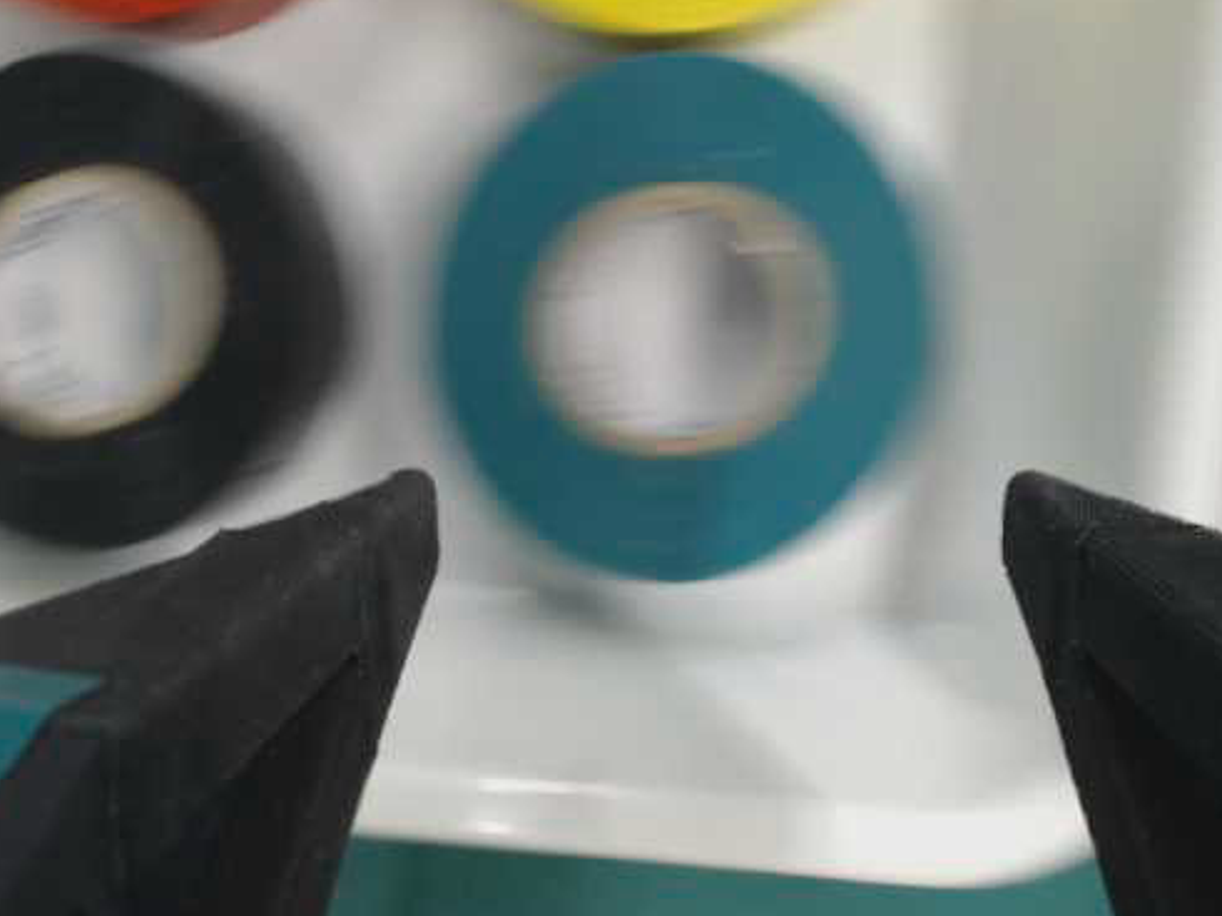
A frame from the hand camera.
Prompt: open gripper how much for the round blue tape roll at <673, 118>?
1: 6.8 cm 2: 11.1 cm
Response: 1

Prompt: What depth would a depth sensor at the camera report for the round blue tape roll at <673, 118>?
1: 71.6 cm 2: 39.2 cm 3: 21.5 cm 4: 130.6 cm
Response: 3

